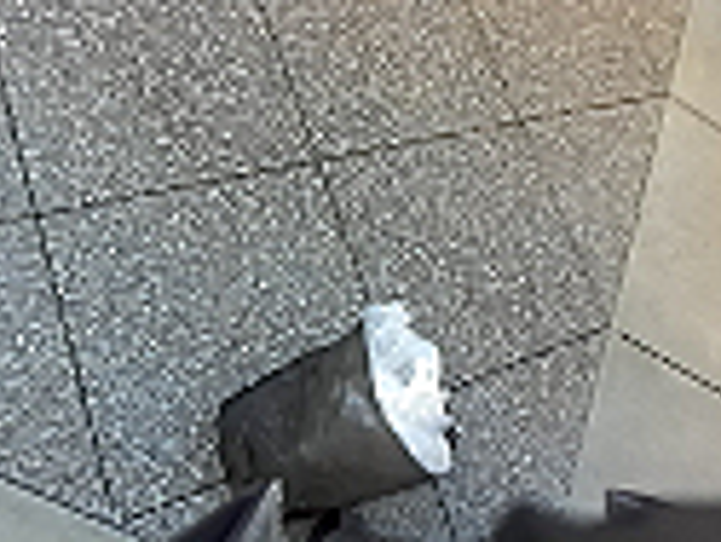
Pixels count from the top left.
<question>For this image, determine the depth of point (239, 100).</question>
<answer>109cm</answer>
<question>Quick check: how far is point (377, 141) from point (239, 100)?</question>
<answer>32cm</answer>
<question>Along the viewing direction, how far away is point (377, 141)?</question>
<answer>119cm</answer>
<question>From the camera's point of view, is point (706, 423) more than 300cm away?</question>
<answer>No</answer>
